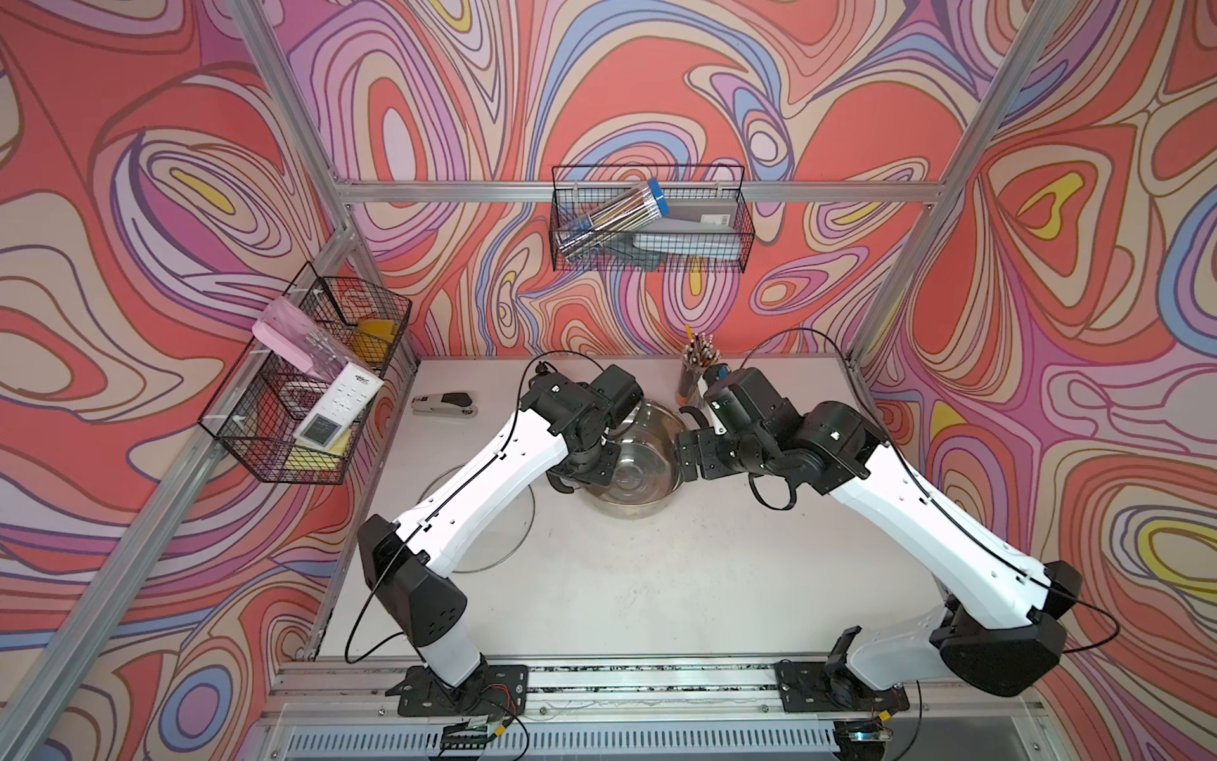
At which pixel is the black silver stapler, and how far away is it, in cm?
(446, 404), 107.6 cm
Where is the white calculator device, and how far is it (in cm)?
(353, 391), 69.3 cm
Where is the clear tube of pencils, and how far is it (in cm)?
(646, 203), 78.8 cm
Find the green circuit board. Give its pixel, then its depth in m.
(463, 735), 0.735 m
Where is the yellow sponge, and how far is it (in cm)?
(373, 337), 79.0 cm
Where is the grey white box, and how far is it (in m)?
(693, 229), 0.893 m
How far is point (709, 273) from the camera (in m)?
1.091
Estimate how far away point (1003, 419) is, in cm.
79.1
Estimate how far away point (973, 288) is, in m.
0.857
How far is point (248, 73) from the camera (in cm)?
72.3
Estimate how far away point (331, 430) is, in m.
0.713
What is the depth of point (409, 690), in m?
0.750
